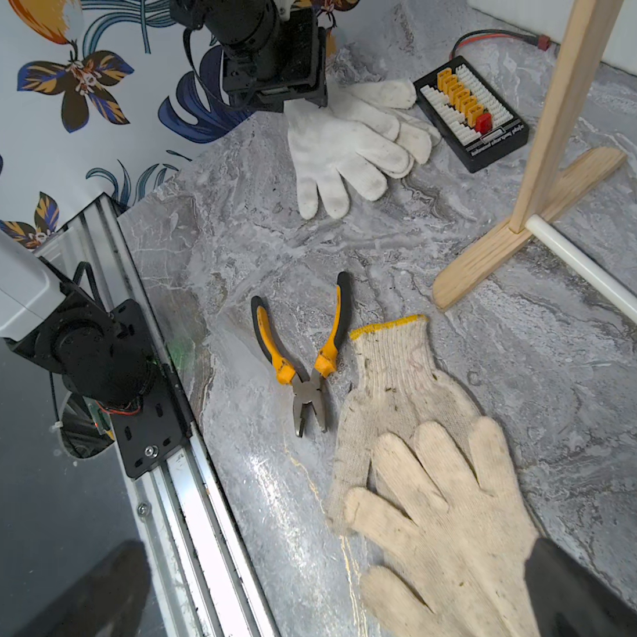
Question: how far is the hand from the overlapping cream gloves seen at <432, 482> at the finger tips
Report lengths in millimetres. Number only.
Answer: 242

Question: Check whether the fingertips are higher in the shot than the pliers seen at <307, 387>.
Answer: no

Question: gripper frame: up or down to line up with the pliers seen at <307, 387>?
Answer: down

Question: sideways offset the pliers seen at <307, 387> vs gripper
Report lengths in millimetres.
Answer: left: 33

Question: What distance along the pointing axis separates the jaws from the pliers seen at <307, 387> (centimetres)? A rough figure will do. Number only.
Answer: 25

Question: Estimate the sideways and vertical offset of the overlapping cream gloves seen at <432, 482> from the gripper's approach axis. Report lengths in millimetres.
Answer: right: 74, down: 150

